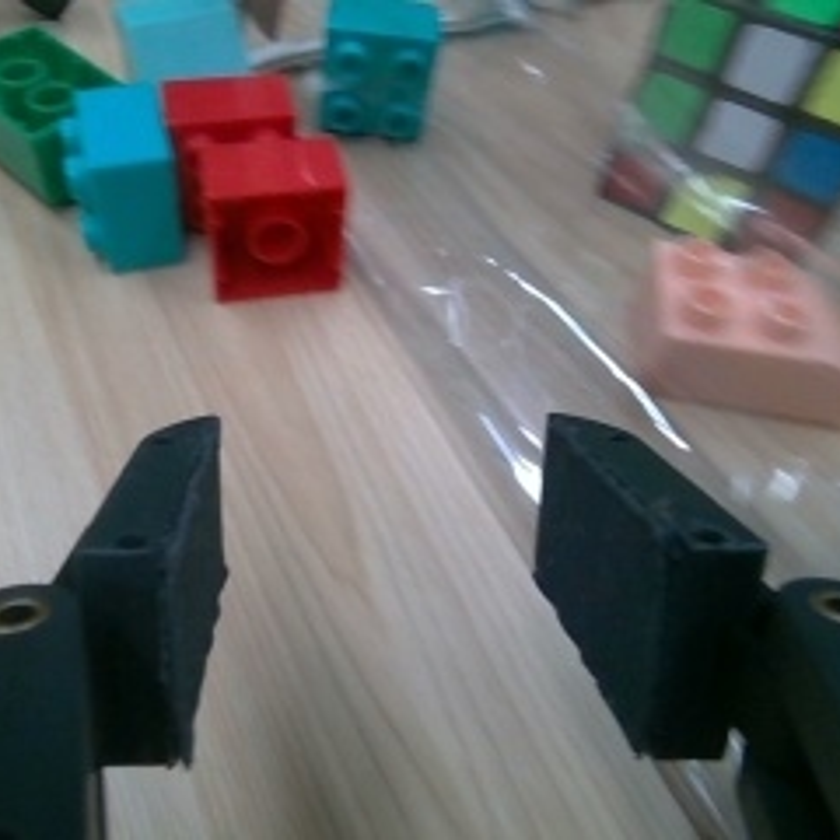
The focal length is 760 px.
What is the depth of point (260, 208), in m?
0.17
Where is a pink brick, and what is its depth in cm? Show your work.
Location: (740, 323)
Edges: (739, 412), (769, 250)
Apparent size = sqrt((769 - 739)^2 + (412 - 250)^2) = 165 px
Actual size: about 3.7 cm
Depth = focal length * actual size / apparent size = 760 * 3.7 / 165 = 17.0 cm
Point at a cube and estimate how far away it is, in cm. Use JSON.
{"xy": [785, 106], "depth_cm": 17.1}
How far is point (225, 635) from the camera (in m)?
0.14
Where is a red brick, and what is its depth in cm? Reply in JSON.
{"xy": [267, 173], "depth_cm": 16.6}
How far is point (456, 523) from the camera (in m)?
0.15
